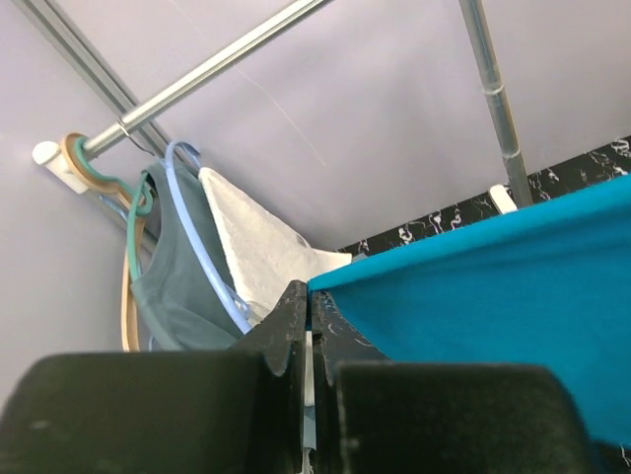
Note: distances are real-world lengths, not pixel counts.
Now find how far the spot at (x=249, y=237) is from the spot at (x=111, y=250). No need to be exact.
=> 226 mm
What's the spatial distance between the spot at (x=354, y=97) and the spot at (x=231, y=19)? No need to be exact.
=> 223 mm
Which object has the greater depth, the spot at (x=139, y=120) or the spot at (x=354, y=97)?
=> The spot at (x=354, y=97)
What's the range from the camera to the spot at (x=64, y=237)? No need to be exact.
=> 423 mm
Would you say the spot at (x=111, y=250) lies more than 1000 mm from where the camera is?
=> Nope
